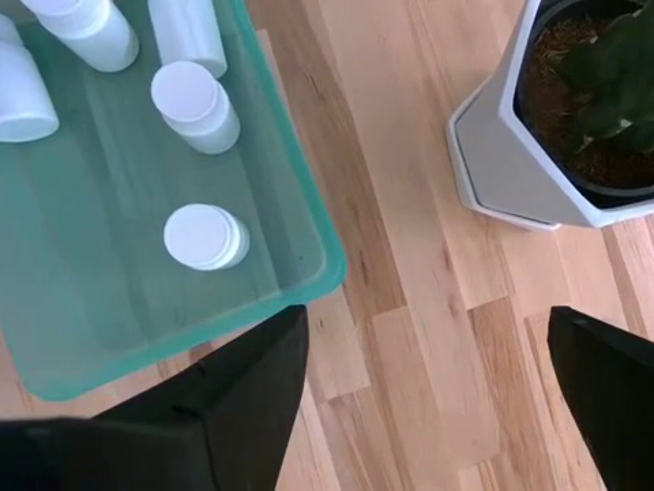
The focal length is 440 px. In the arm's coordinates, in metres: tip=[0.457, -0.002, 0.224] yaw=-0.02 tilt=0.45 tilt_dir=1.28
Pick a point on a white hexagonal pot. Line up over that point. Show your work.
White hexagonal pot: at (517, 188)
Spot straight below the gripper: (368, 292)
Offset right in the picture ≈ 0.081 m
Offset up in the picture ≈ 0.064 m
Picture right, in the arm's axes = (cos(yaw), sin(yaw)) = (cos(-0.02), sin(-0.02)) = (1.000, -0.020)
Picture up, in the arm's axes = (-sin(yaw), cos(yaw)) = (0.020, 1.000)
Move = offset right × picture right + offset up × picture up = 0.081 × (1.000, -0.020) + 0.064 × (0.020, 1.000) = (0.082, 0.062) m
New position = tip + move = (0.457, -0.002) + (0.082, 0.062) = (0.539, 0.060) m
Distance to move = √(0.082² + 0.062²) = 0.103 m
Lined up to begin with (within 0.02 m)? 0.103 ≥ 0.02, so no
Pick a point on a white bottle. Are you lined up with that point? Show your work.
White bottle: at (196, 22)
Spot straight below the gripper: (368, 292)
Offset right in the picture ≈ -0.118 m
Offset up in the picture ≈ 0.175 m
Picture right, in the arm's axes = (cos(yaw), sin(yaw)) = (cos(-0.02), sin(-0.02)) = (1.000, -0.020)
Picture up, in the arm's axes = (-sin(yaw), cos(yaw)) = (0.020, 1.000)
Move = offset right × picture right + offset up × picture up = -0.118 × (1.000, -0.020) + 0.175 × (0.020, 1.000) = (-0.114, 0.177) m
New position = tip + move = (0.457, -0.002) + (-0.114, 0.177) = (0.343, 0.175) m
Distance to move = √((-0.114)² + 0.177²) = 0.211 m
Lined up (within 0.02 m)? 0.211 ≥ 0.02, so no
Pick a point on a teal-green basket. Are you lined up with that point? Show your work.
Teal-green basket: at (63, 199)
Spot straight below the gripper: (368, 292)
Offset right in the picture ≈ -0.211 m
Offset up in the picture ≈ 0.062 m
Picture right, in the arm's axes = (cos(yaw), sin(yaw)) = (cos(-0.02), sin(-0.02)) = (1.000, -0.020)
Picture up, in the arm's axes = (-sin(yaw), cos(yaw)) = (0.020, 1.000)
Move = offset right × picture right + offset up × picture up = -0.211 × (1.000, -0.020) + 0.062 × (0.020, 1.000) = (-0.210, 0.066) m
New position = tip + move = (0.457, -0.002) + (-0.210, 0.066) = (0.247, 0.064) m
Distance to move = √((-0.210)² + 0.066²) = 0.220 m
Lined up (within 0.02 m)? 0.220 ≥ 0.02, so no
